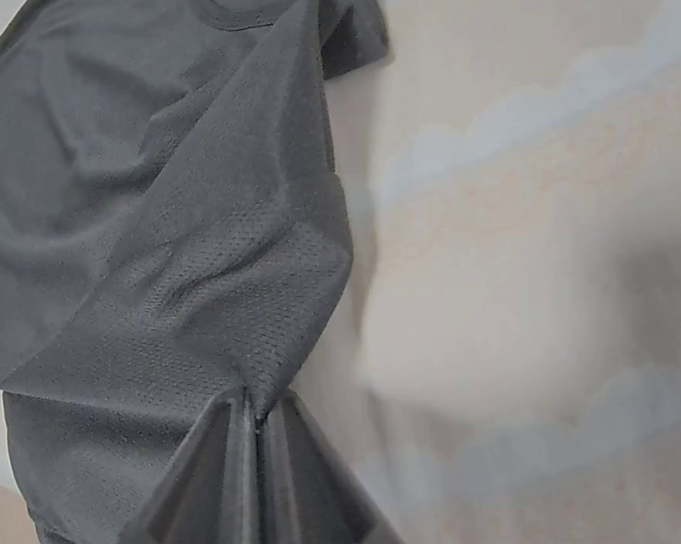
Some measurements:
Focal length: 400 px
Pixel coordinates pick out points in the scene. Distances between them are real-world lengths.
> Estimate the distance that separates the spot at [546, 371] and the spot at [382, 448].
about 0.042 m
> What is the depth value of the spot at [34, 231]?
about 0.168 m
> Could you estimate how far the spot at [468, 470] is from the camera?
about 0.093 m
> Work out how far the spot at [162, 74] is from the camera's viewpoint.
about 0.152 m
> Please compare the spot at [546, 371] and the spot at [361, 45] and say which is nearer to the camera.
the spot at [546, 371]
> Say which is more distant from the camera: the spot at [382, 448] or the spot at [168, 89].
the spot at [168, 89]
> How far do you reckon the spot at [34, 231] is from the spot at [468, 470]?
about 0.210 m
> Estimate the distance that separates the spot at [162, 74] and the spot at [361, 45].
about 0.093 m
